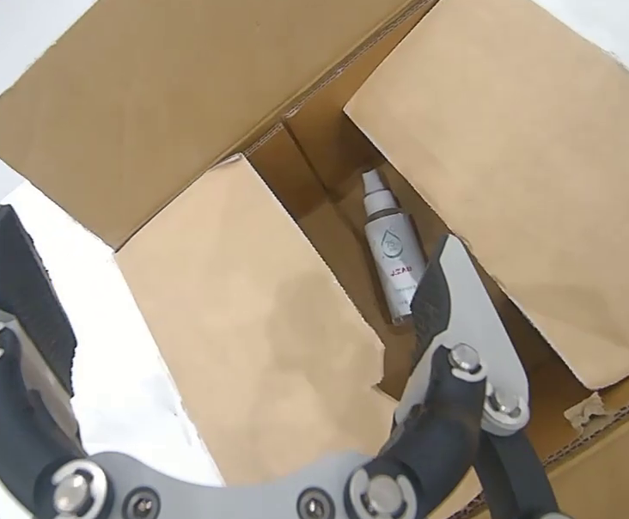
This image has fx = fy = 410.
range to the surface at (47, 39) (cm): 139.4
the spray bottle at (390, 256) camera depth (cm): 35.8
the surface at (242, 232) camera distance (cm): 26.4
estimated depth of the surface at (520, 274) (cm): 25.6
